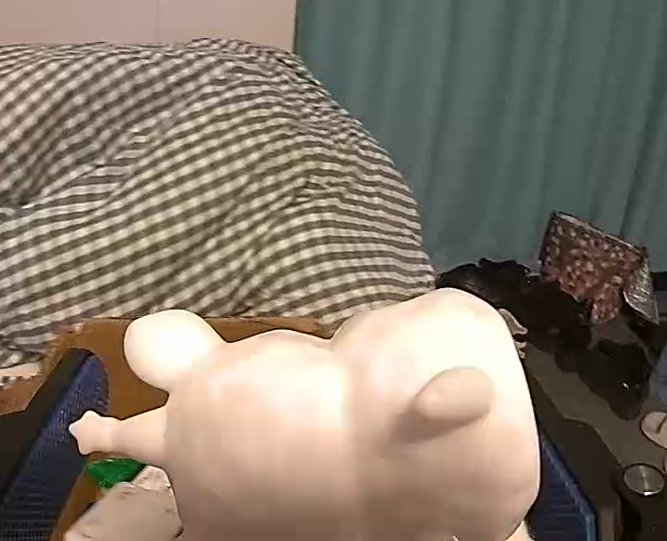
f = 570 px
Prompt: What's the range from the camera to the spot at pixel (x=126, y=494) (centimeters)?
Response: 40.5 centimeters

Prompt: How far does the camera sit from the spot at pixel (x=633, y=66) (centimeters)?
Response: 162.0 centimeters

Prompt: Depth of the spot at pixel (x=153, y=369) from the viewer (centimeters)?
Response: 9.8 centimeters

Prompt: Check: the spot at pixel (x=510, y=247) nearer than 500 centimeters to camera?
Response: Yes

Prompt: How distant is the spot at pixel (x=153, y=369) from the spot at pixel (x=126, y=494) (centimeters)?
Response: 36.8 centimeters

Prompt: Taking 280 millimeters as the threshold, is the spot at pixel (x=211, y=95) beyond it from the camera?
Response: Yes

